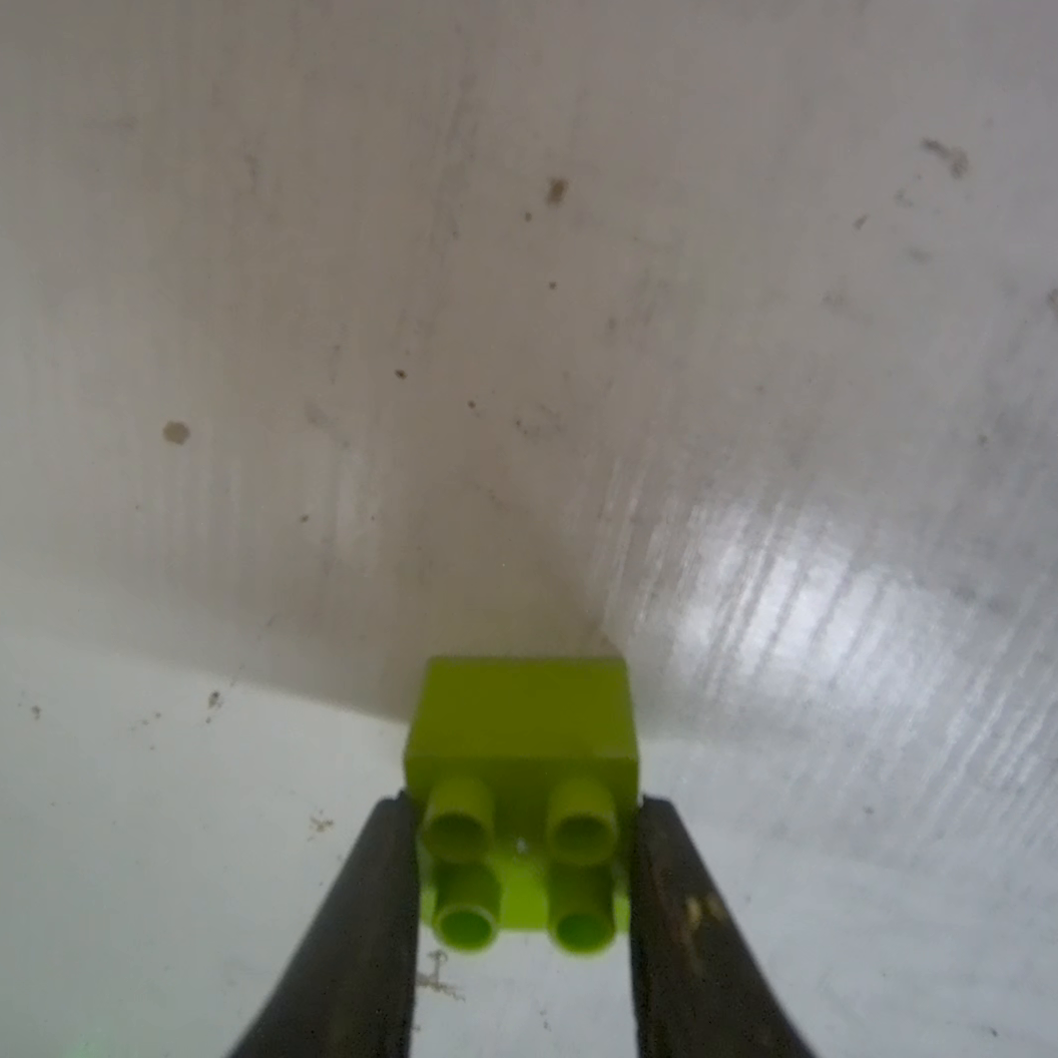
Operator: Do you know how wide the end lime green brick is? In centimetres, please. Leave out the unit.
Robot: 2.8
